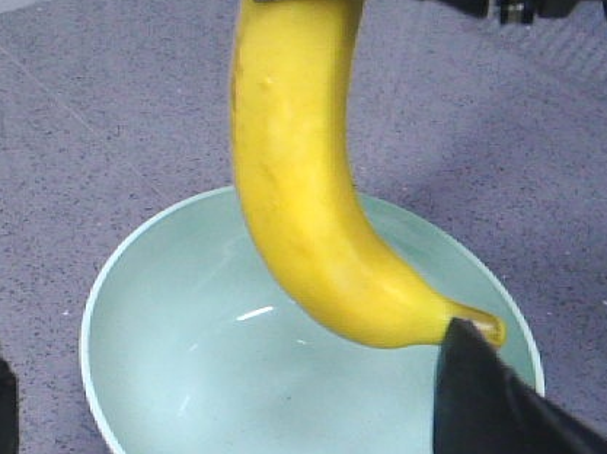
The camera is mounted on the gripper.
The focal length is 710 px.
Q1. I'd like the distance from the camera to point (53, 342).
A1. 0.395 m

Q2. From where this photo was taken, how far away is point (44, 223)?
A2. 0.462 m

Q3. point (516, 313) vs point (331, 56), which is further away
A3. point (516, 313)

